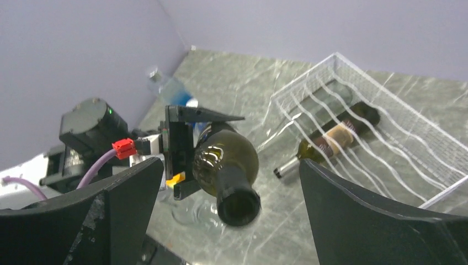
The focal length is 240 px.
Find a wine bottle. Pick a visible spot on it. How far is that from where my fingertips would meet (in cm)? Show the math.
Where the fingertips would meet: pixel (229, 161), depth ≈ 14.9 cm
Wine bottle: pixel (226, 157), depth ≈ 22.9 cm
Forward = object depth − fingertip depth = 22.9 − 14.9 = 8.0 cm
Right of the fingertips ≈ -0.6 cm
Down from the fingertips ≈ 0.6 cm
Straight-line distance = √(forward² + right² + down²) = √(8.0² + (-0.6)² + 0.6²) = 8.0 cm
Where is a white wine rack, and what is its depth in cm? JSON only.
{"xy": [407, 162], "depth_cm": 56.1}
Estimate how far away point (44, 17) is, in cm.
63.2
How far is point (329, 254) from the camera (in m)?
0.10
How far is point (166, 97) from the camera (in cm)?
57.5
